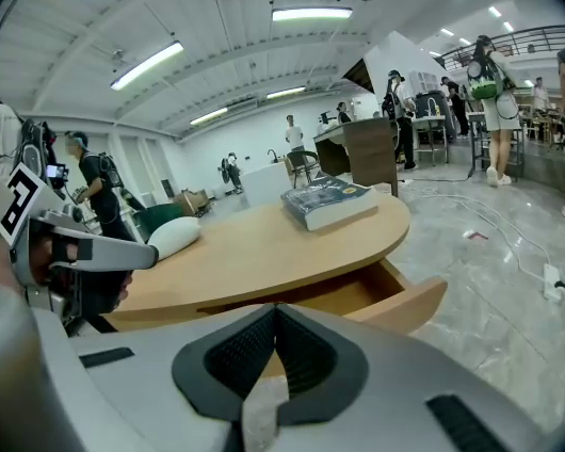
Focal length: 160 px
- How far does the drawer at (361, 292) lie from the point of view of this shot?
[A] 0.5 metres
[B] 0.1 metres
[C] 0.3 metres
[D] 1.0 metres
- C
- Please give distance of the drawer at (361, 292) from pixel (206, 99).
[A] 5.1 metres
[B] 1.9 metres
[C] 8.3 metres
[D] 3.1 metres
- A
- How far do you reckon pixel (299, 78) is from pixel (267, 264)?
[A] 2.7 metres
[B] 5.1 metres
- B
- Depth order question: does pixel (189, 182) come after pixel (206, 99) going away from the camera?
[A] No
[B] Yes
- B
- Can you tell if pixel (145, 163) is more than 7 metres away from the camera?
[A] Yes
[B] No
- B
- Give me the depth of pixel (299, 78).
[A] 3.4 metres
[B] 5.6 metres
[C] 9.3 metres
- A
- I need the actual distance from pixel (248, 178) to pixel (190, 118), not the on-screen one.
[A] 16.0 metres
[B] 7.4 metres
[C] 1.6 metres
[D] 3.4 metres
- D
